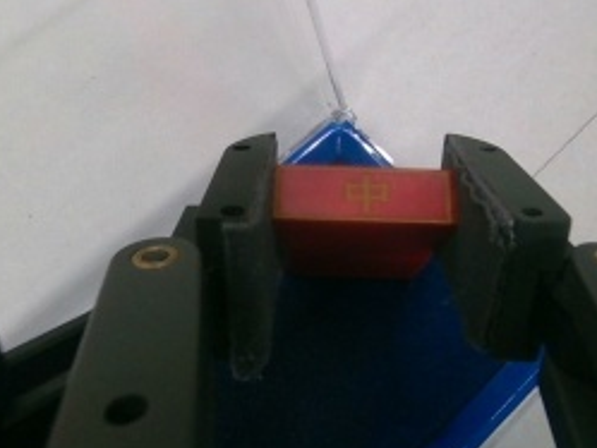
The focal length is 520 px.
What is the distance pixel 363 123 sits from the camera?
0.523ft

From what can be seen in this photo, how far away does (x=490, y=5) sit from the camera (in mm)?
171

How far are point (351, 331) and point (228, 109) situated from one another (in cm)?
8.0

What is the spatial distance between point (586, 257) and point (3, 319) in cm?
14.3

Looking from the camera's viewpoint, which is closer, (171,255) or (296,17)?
(171,255)

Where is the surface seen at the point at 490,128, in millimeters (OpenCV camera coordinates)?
(59, -29, 157)

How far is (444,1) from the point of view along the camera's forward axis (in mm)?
173

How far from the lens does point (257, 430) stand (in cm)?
11.9

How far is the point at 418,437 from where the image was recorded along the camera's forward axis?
4.61 inches

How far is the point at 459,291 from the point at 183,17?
131 mm

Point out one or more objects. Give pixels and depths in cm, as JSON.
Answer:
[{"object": "red block", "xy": [360, 212], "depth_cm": 10.1}, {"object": "blue tray", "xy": [356, 382], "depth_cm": 12.2}]

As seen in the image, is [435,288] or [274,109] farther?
[274,109]

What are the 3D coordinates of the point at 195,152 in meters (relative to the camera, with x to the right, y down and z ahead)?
(-0.031, -0.022, 0.159)

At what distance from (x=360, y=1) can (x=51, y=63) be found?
10.3 centimetres

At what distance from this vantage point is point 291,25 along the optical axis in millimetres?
172

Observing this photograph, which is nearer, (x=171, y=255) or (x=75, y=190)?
(x=171, y=255)

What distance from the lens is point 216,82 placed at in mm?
166

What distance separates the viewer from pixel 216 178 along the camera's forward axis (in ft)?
0.311
